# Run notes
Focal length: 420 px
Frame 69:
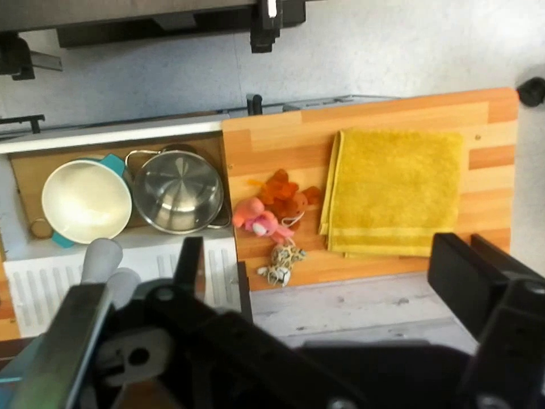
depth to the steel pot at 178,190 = 620 millimetres
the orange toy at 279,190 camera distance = 543 millimetres
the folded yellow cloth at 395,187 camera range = 567 millimetres
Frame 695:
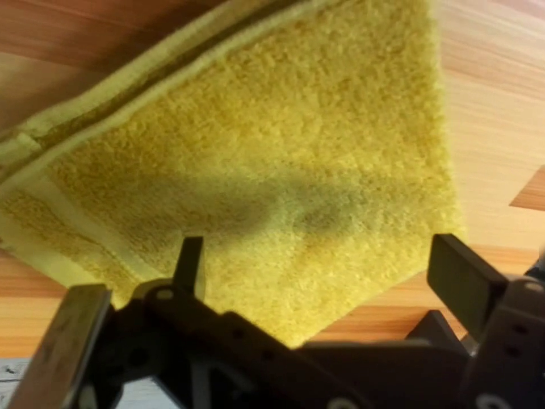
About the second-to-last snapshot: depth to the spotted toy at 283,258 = 560 millimetres
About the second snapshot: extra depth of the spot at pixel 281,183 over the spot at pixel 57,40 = 45 millimetres
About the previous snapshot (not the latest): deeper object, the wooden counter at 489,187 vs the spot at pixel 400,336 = the wooden counter at 489,187
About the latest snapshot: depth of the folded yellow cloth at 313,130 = 165 millimetres
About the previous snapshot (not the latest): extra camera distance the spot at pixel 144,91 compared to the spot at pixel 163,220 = 463 millimetres
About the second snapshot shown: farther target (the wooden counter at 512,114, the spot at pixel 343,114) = the wooden counter at 512,114
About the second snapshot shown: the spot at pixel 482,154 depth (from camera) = 212 millimetres
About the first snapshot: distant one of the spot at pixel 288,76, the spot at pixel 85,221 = the spot at pixel 288,76
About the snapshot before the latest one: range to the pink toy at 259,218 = 548 millimetres
